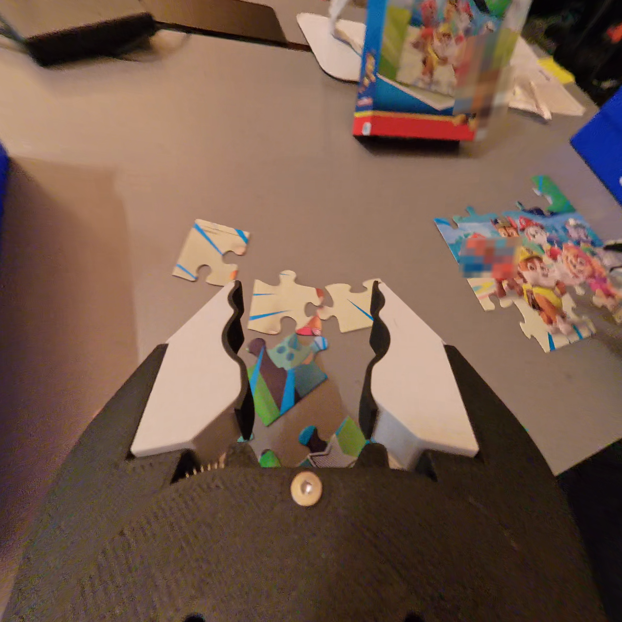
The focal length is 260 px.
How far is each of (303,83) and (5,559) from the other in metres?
0.50

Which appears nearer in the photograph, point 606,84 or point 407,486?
point 407,486

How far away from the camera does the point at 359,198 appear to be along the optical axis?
0.29m

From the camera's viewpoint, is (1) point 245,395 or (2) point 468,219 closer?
(1) point 245,395

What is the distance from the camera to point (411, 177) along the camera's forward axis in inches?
12.80

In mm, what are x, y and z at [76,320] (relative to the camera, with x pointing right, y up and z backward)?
(-159, -6, -177)

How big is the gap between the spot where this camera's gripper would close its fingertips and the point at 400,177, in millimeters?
250

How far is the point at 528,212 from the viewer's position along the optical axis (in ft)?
1.16

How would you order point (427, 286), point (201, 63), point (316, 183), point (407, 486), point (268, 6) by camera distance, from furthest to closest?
1. point (268, 6)
2. point (201, 63)
3. point (316, 183)
4. point (427, 286)
5. point (407, 486)

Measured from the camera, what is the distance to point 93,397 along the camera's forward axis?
16.3cm

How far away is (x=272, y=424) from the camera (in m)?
0.18

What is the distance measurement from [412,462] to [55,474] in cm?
19.3

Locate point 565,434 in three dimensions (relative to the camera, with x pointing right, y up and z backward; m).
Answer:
(0.224, -0.109, -0.230)

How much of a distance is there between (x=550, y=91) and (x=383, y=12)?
1.784 feet

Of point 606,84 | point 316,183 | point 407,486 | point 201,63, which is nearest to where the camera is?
point 407,486

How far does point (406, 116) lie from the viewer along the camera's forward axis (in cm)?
30.4

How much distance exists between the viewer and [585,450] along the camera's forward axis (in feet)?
0.75

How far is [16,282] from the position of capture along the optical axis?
0.582 feet

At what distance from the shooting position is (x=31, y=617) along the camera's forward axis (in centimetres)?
3.9

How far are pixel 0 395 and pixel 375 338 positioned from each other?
0.22 meters

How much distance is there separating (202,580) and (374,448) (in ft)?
0.13

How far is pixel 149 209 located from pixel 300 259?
135 mm

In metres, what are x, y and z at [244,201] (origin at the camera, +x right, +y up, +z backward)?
(-0.064, 0.105, -0.250)

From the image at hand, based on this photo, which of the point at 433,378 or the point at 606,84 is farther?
the point at 606,84

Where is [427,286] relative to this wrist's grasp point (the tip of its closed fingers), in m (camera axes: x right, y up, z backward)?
(0.116, 0.010, -0.109)

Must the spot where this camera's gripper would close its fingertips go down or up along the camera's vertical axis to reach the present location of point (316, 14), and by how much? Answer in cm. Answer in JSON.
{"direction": "up", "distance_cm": 48.3}

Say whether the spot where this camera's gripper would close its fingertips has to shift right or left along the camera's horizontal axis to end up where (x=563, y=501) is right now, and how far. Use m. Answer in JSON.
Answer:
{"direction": "right", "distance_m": 0.050}
